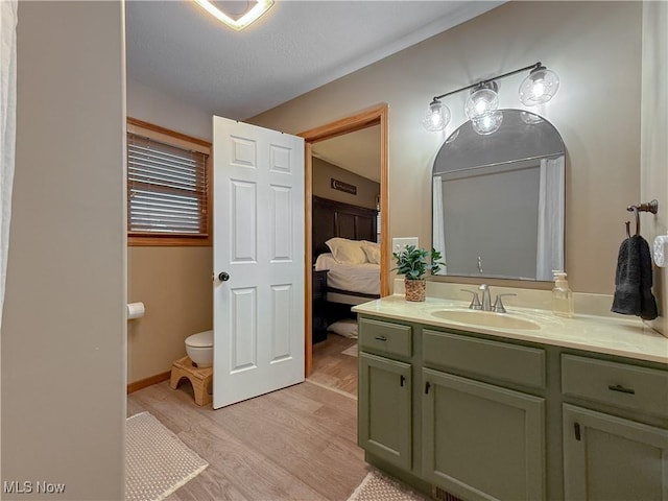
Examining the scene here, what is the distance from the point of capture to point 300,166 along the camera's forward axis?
2.37 metres

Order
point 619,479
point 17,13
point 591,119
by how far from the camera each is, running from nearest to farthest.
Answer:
point 17,13 < point 619,479 < point 591,119

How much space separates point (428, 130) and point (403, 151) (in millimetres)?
193

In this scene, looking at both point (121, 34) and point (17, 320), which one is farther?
point (121, 34)

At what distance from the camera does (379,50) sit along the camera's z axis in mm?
1883

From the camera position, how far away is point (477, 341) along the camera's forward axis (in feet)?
3.60

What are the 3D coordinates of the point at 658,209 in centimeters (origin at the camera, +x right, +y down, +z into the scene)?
(120, -15, 101)

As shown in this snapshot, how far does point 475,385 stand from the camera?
3.61ft

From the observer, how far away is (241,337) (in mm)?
2080

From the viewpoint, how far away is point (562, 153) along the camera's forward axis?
4.44ft

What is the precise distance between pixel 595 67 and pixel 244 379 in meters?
2.75

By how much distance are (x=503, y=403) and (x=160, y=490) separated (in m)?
1.60

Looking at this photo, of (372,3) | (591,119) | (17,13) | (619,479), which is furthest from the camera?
(372,3)

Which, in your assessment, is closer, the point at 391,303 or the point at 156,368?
the point at 391,303

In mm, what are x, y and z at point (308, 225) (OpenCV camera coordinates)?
(-230, -221, 2471)

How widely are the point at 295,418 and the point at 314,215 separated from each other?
9.28 feet

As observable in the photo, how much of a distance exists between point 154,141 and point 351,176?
3254mm

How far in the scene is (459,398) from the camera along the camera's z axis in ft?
3.76

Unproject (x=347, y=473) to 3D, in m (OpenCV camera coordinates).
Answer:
(0.07, 1.14, 1.41)

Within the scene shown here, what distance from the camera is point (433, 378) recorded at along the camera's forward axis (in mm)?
1203

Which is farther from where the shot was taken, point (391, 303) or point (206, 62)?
point (206, 62)

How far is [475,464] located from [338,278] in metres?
2.67

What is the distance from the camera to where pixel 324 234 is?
4309mm
